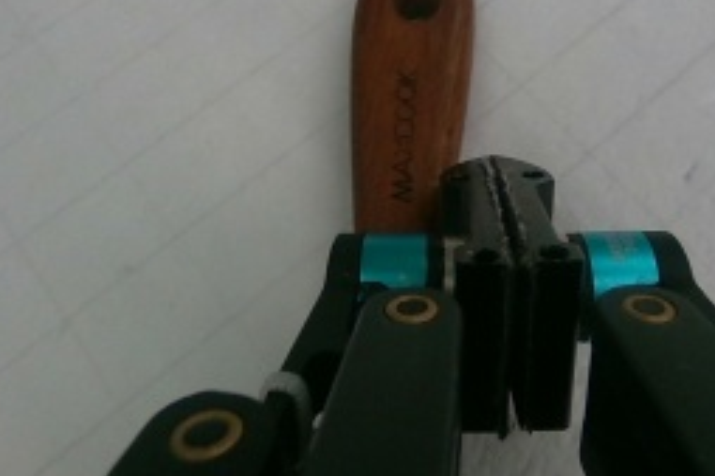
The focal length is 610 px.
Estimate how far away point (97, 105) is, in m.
0.125
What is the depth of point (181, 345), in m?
0.109
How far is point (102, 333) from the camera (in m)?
0.110
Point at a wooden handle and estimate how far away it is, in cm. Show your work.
Position in the image: (412, 85)
Endpoints: (353, 85), (468, 85)
Size in pixels = 468 - 353 = 115 px
Physical size ~ 2.1 cm
Distance from the camera = focal length * physical size / size in pixels = 610 * 2.1 / 115 = 11.1 cm
